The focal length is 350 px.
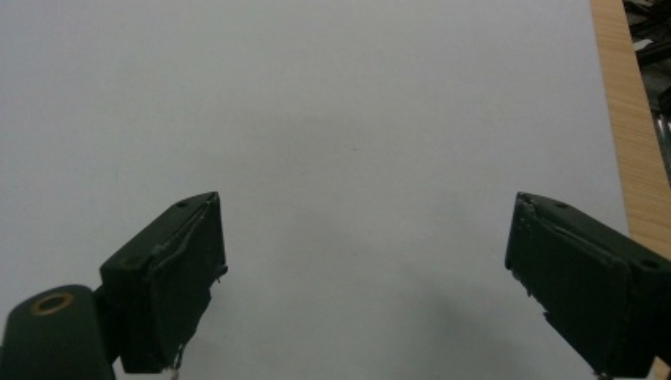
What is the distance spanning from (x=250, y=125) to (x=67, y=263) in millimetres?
89

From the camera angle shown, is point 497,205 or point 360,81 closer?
point 497,205

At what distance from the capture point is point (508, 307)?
126mm

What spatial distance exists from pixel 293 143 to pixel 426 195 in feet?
0.210

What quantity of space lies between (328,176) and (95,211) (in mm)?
94

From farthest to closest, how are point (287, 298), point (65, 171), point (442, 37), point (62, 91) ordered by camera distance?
point (442, 37) > point (62, 91) > point (65, 171) > point (287, 298)

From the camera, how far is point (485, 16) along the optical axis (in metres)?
0.218

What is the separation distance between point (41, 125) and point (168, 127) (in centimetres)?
5.7

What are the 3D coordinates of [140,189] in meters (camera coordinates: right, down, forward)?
(-0.081, 0.000, 0.142)

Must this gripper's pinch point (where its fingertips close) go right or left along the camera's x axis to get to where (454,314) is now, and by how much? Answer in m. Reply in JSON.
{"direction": "right", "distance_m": 0.035}

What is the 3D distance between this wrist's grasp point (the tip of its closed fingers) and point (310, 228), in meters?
0.032

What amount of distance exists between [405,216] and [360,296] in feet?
0.128

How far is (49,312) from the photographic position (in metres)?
0.057

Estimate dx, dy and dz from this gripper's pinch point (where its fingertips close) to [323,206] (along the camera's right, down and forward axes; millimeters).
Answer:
(-13, 0, 30)

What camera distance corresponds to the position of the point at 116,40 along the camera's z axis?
0.620ft

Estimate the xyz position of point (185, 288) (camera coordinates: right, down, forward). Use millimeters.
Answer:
(-32, 21, 74)

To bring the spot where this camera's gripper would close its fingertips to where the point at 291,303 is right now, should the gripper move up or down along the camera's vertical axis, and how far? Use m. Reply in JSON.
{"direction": "down", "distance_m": 0.034}

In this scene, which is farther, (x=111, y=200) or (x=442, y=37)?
(x=442, y=37)

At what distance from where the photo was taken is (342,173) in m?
0.152

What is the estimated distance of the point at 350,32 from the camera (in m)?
0.203

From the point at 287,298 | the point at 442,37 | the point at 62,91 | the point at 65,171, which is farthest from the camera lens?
the point at 442,37

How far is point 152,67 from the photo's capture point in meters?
0.179

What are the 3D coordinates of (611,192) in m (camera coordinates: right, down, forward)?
(0.126, 0.001, 0.155)

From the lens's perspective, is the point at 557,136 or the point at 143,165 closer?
the point at 143,165

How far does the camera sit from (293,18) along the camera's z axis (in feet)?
0.679

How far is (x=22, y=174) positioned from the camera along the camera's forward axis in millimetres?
142

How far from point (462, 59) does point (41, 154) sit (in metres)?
0.214
